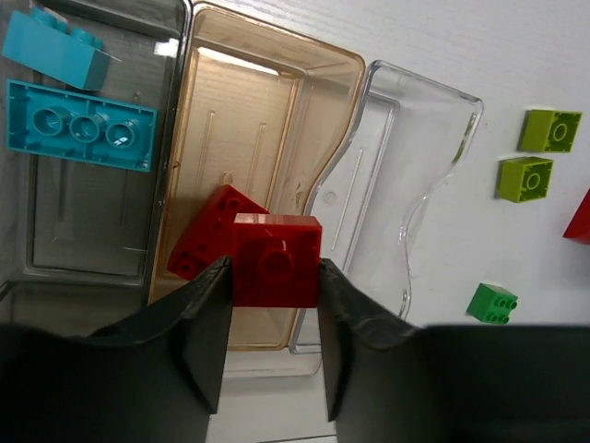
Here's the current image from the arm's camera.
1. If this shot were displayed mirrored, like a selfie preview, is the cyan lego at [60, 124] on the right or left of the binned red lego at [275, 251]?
Right.
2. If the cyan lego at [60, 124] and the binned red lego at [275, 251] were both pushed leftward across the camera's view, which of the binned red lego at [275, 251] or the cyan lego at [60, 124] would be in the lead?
The cyan lego.
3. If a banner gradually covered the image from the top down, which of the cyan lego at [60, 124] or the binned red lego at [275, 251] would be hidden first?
The cyan lego.
